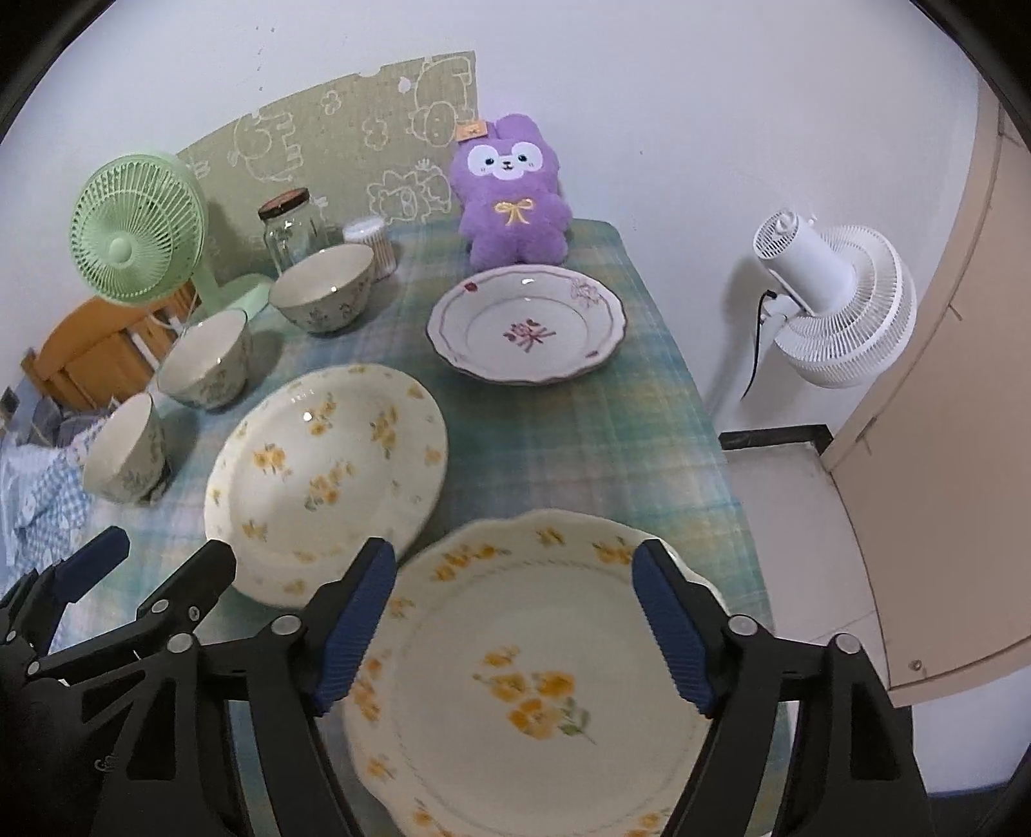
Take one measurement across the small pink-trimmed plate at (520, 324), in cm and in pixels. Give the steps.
Physical span ≈ 17.3 cm
Edges: (428, 322), (625, 327)
Apparent span = √((625 - 428)² + (327 - 322)²) = 197 px
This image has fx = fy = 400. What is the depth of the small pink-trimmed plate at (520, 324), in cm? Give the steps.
Depth = focal length × physical span / apparent span = 400 × 17.3 / 197 = 35.1 cm
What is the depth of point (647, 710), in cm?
17.4
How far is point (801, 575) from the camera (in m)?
0.859
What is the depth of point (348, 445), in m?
0.297
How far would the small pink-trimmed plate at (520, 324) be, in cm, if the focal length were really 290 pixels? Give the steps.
Depth = focal length × physical span / apparent span = 290 × 17.3 / 197 = 25.5 cm
